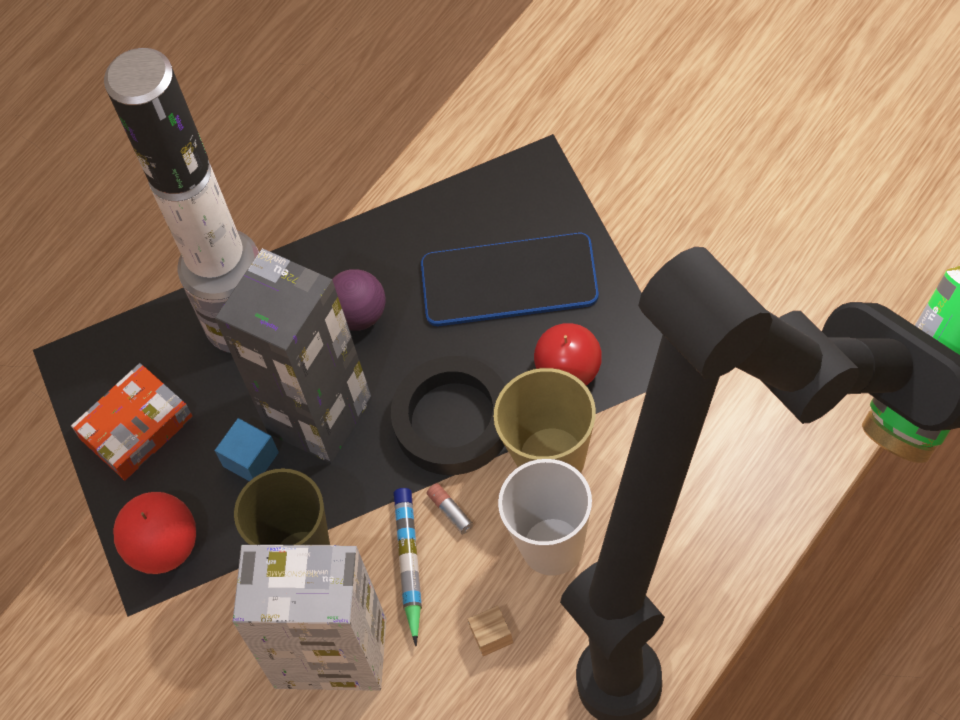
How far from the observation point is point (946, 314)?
56.69 inches

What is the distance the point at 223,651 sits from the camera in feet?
5.28

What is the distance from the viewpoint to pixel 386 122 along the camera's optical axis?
9.350 ft

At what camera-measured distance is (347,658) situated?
1.51 metres

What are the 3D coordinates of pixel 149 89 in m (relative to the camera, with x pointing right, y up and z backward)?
(-0.251, 0.205, -1.424)

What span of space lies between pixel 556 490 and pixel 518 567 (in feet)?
0.27

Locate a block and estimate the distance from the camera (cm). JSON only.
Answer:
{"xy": [490, 630], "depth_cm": 156.9}

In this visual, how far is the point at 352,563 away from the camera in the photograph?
4.774 feet

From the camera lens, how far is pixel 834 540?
246.8 cm

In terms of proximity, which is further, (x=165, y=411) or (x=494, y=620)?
(x=165, y=411)

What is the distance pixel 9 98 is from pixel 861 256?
166.1cm

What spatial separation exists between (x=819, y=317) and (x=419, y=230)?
1.265 ft

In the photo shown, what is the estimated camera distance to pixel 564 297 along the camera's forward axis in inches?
68.10

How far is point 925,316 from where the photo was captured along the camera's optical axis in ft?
4.78

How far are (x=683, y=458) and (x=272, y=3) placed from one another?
194.3 cm

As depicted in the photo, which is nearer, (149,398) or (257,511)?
(257,511)

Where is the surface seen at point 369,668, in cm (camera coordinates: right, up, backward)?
(-9.0, -25.1, -152.8)

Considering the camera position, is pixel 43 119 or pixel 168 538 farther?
pixel 43 119
